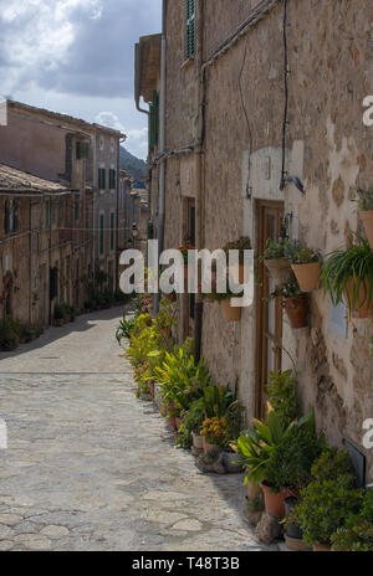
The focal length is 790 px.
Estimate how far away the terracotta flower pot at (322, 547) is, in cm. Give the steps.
Opposite edges: (312, 547), (331, 547)
Actual size ~ 9.1 cm
Size in pixels = 331 - 312 = 19 px
Depth = focal length * actual size / size in pixels = 790 * 9.1 / 19 = 378.4 cm
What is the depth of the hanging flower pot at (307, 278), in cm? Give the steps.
Opposite edges: (306, 262), (306, 292)
Actual size ~ 17.2 cm
Size in pixels = 292 - 262 = 30 px
Depth = focal length * actual size / size in pixels = 790 * 17.2 / 30 = 452.9 cm
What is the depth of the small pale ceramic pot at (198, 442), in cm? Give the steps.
Opposite edges: (197, 434), (197, 456)
Actual size ~ 19.3 cm
Size in pixels = 456 - 434 = 22 px
Depth = focal length * actual size / size in pixels = 790 * 19.3 / 22 = 693.0 cm
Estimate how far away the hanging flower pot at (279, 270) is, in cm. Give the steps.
Opposite edges: (265, 259), (278, 286)
Actual size ~ 19.1 cm
Size in pixels = sqrt((278 - 265)**2 + (286 - 259)**2) = 30 px
Depth = focal length * actual size / size in pixels = 790 * 19.1 / 30 = 503.0 cm
